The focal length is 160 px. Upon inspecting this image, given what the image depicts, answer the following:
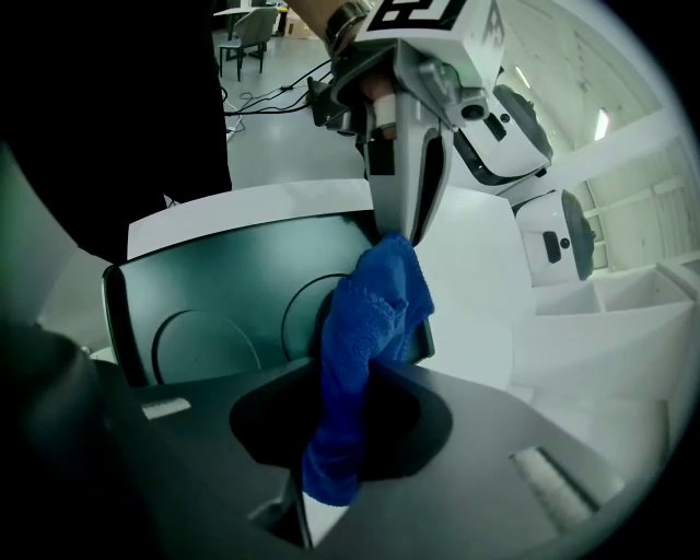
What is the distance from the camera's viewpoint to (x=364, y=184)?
0.22 m

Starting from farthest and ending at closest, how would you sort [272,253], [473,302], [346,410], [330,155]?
[330,155]
[473,302]
[272,253]
[346,410]

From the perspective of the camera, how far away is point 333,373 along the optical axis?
0.258 ft

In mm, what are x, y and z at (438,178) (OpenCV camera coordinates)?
(79, -83, 122)

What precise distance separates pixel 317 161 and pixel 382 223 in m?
1.27

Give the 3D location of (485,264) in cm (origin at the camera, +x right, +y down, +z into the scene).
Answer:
(30.9, -2.1, 30.9)

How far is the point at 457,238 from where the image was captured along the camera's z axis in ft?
0.93

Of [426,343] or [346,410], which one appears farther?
[426,343]

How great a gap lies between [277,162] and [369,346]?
1.33 meters

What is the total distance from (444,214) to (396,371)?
304 millimetres

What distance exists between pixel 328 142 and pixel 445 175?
1444mm

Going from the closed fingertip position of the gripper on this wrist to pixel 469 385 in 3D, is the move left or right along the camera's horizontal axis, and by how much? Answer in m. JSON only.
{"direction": "right", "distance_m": 0.058}

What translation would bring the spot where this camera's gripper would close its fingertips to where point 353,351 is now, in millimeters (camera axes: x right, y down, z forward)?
(10, -14, -27)

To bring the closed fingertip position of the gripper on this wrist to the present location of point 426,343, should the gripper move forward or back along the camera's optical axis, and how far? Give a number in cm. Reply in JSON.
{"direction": "forward", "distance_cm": 2.0}

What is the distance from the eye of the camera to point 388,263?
10.4 centimetres

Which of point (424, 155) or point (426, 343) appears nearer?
point (424, 155)

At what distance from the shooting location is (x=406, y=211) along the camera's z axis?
0.324 feet

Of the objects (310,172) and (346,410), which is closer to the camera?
(346,410)

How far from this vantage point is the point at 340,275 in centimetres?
11.9

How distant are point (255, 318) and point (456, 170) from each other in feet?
4.11

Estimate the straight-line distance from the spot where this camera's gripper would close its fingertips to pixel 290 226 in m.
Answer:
0.09

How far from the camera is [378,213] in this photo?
11.3 centimetres

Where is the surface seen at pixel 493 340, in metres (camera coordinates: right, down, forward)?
(0.335, 0.154, 0.291)

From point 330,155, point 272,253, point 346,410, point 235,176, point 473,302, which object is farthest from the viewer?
point 330,155

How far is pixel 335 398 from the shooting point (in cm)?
7.8

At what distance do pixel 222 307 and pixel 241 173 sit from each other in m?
1.25

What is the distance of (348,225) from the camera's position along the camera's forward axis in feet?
0.41
